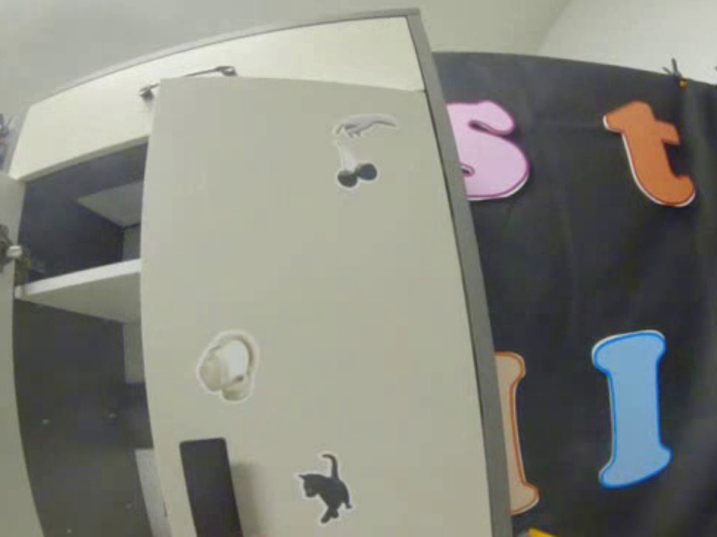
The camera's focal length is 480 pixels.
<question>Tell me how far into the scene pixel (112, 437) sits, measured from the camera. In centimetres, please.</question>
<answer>Roughly 60.2 centimetres from the viewpoint.</answer>
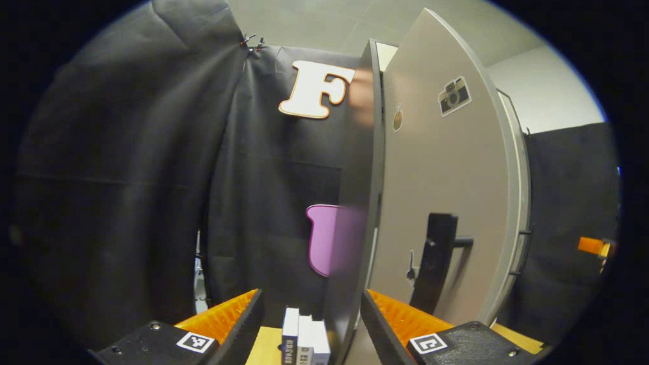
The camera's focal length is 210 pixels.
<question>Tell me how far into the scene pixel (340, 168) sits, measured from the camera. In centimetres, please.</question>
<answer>Roughly 68.8 centimetres from the viewpoint.</answer>
